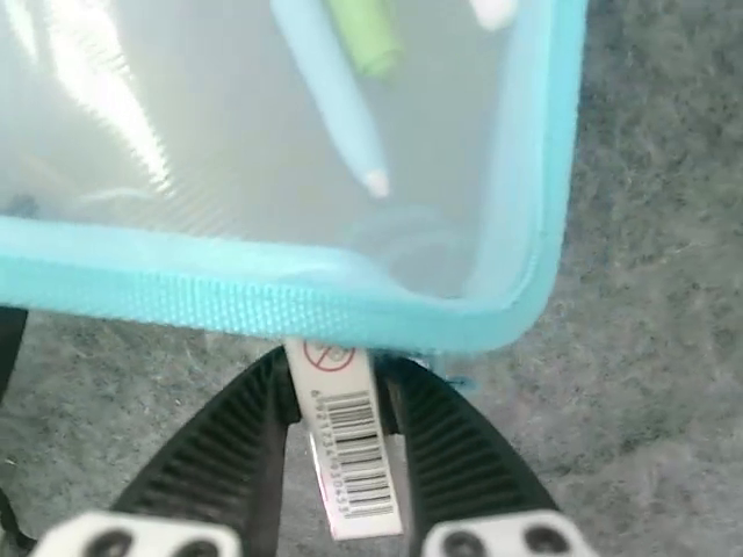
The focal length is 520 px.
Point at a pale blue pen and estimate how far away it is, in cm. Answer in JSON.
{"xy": [336, 115], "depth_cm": 21.8}
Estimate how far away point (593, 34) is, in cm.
18.7
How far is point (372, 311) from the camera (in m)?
0.109
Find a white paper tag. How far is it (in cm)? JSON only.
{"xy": [345, 458], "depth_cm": 12.5}
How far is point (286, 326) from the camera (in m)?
0.115
